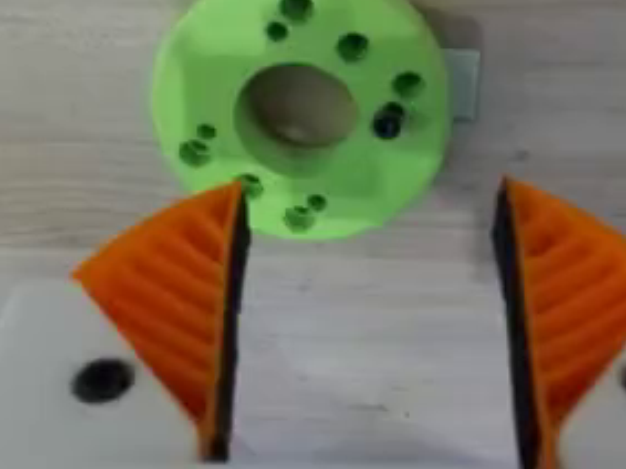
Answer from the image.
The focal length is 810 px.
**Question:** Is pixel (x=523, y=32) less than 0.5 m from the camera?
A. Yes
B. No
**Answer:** A

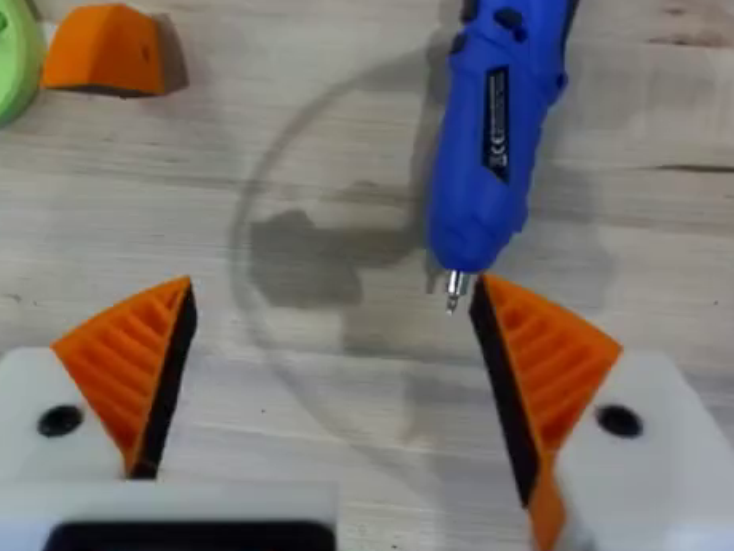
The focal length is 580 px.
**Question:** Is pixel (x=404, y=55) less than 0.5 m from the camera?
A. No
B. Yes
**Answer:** B

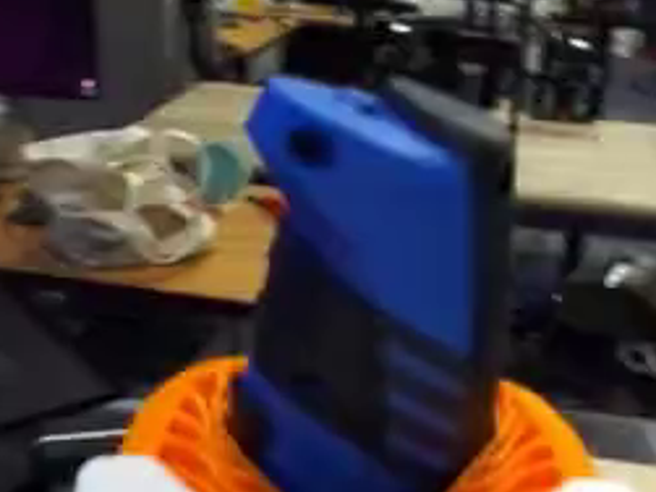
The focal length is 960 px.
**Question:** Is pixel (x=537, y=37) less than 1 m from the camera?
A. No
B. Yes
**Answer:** A

